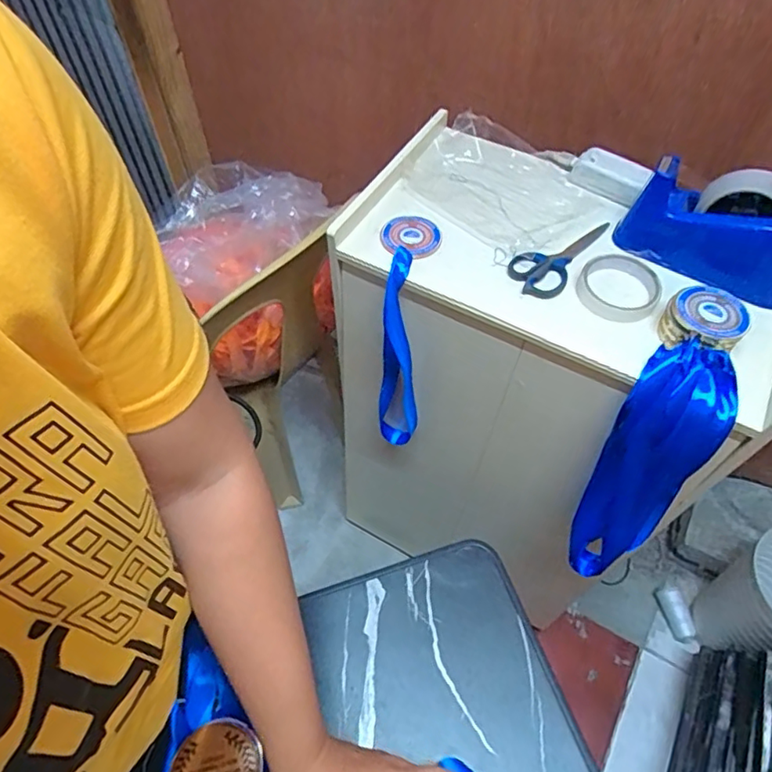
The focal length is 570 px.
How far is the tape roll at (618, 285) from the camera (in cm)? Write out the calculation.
Edges: (574, 288), (662, 288)
Real size parallel to the image plane ≈ 9.8 cm
Apparent size = 662 - 574 = 88 px
Distance = focal length * real size / apparent size = 570 * 9.8 / 88 = 63.5 cm
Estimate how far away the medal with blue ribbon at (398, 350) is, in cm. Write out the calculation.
Edges: (409, 216), (406, 444)
Real size parallel to the image plane ≈ 31.5 cm
Apparent size = sqrt((409 - 406)^2 + (444 - 216)^2) = 228 px
Distance = focal length * real size / apparent size = 570 * 31.5 / 228 = 78.8 cm
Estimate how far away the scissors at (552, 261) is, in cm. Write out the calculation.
Edges: (507, 266), (606, 230)
Real size parallel to the image plane ≈ 12.5 cm
Apparent size = sqrt((606 - 507)^2 + (266 - 230)^2) = 105 px
Distance = focal length * real size / apparent size = 570 * 12.5 / 105 = 67.9 cm
